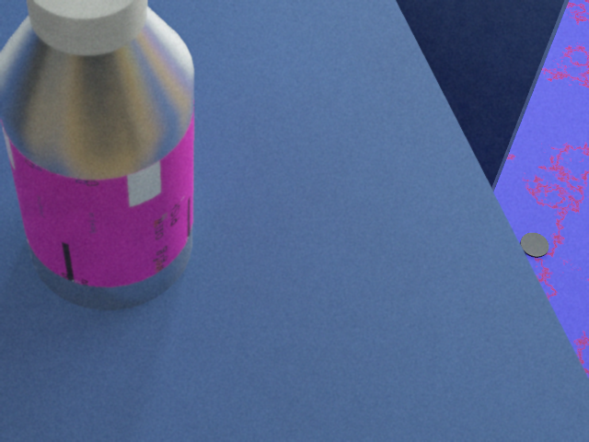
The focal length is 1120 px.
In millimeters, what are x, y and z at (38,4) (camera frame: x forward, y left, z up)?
(270, 62, 52)

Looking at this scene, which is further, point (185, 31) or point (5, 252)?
point (185, 31)

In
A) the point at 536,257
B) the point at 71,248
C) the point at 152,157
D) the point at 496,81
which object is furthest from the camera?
the point at 536,257

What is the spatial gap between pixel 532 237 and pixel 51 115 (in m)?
0.688

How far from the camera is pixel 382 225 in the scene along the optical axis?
0.389 meters

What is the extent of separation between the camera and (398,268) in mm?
380

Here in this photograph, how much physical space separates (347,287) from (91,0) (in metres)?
0.144

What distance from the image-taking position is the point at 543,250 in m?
0.919

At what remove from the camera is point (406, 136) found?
412 millimetres

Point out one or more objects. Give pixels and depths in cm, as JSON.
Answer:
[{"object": "bottle", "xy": [100, 148], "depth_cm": 29.2}]

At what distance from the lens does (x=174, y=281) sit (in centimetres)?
36.9

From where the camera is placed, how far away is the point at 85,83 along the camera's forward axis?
11.19 inches

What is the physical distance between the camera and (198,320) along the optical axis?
363 mm

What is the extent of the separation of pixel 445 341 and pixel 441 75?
382 mm

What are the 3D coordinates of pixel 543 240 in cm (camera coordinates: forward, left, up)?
(92.4, -20.6, -1.6)

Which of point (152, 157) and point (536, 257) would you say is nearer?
point (152, 157)

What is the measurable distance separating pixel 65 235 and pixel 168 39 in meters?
0.068

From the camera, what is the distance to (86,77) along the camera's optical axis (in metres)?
0.283
